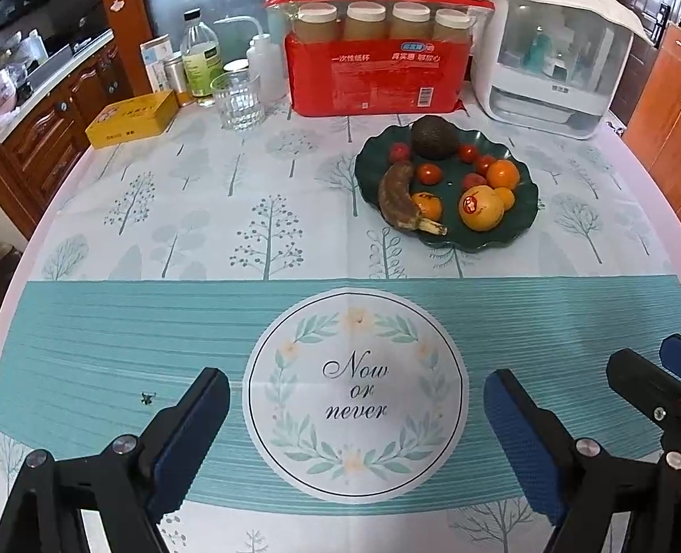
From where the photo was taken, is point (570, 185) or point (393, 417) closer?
point (393, 417)

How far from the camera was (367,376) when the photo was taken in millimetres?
308

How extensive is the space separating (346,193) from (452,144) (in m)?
0.17

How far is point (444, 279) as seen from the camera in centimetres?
36.3

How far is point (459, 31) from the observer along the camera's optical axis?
40.6 centimetres

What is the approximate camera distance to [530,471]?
7.2cm

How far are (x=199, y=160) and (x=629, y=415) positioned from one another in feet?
2.19

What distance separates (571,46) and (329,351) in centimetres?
60.2

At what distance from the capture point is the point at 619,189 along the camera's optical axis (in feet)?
1.48

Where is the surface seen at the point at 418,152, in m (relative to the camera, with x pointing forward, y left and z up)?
(0.459, -0.107, 0.173)

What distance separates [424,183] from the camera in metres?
0.43

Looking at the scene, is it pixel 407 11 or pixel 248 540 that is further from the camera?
pixel 407 11

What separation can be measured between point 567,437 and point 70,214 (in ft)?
2.15

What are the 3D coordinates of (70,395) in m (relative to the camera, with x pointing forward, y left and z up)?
(0.291, 0.305, -0.132)

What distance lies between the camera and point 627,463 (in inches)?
2.18

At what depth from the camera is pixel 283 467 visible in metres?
0.26

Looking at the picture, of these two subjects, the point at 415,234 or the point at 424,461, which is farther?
the point at 415,234

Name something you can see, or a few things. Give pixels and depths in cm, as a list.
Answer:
- table (70, 246): 41.2 cm
- avocado (435, 136): 42.9 cm
- yellow box (130, 118): 52.2 cm
- red package (374, 69): 46.3 cm
- green label (198, 57): 51.1 cm
- browned banana (398, 197): 35.6 cm
